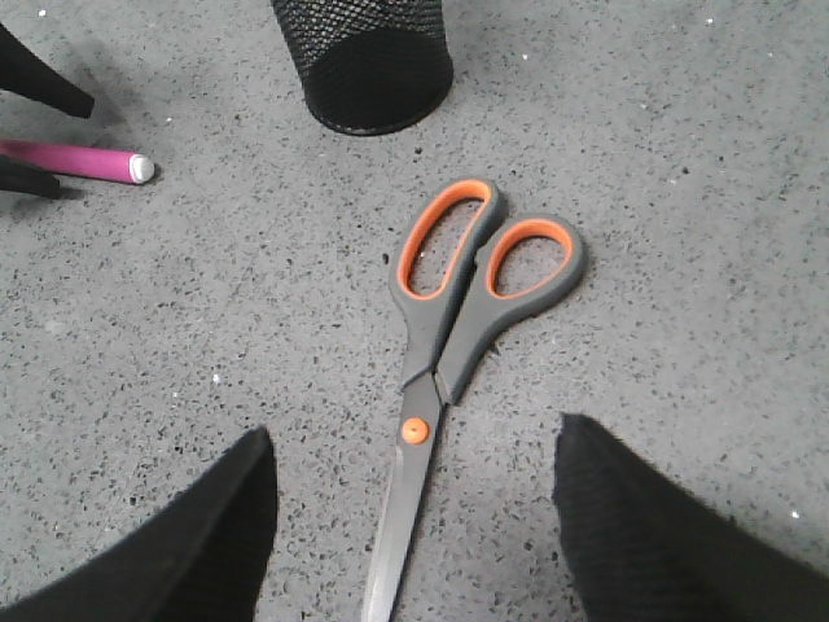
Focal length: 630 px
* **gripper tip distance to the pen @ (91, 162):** 29.8 cm
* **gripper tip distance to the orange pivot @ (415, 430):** 11.9 cm
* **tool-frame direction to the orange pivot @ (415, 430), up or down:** down
